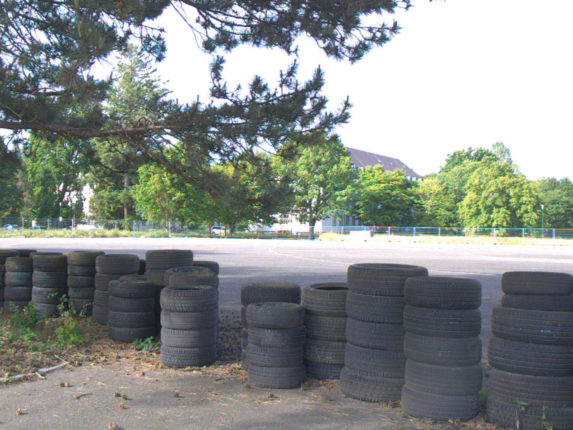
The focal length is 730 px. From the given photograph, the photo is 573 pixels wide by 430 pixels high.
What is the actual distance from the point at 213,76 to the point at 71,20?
271 inches

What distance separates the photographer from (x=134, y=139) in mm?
10957

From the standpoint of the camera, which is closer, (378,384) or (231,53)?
(378,384)

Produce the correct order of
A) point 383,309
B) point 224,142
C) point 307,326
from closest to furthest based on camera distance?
point 383,309
point 307,326
point 224,142

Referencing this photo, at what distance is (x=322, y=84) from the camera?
446 inches

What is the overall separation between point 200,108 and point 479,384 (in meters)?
6.37

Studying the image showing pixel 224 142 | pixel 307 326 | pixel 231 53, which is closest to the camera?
pixel 307 326

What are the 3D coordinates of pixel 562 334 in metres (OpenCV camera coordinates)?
(2.09, 0.86, 5.68)

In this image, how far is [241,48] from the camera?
12.4 m

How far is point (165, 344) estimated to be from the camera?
7956 millimetres

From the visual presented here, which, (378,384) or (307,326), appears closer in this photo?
(378,384)

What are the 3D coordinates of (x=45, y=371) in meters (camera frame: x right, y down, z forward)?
(-2.48, 1.53, 7.37)

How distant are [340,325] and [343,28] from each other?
3369 mm

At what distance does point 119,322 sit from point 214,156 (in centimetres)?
385

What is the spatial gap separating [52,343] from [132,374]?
4.20ft

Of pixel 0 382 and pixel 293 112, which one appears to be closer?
pixel 0 382

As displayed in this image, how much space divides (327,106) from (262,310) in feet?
16.1

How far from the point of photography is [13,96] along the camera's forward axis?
36.2 feet

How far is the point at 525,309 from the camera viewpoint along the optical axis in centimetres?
582

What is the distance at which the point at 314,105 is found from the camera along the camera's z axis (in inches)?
442

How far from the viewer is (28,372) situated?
723cm

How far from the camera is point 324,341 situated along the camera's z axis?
7.18 meters

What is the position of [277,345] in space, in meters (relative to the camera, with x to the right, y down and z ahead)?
(-0.08, 1.18, 6.93)
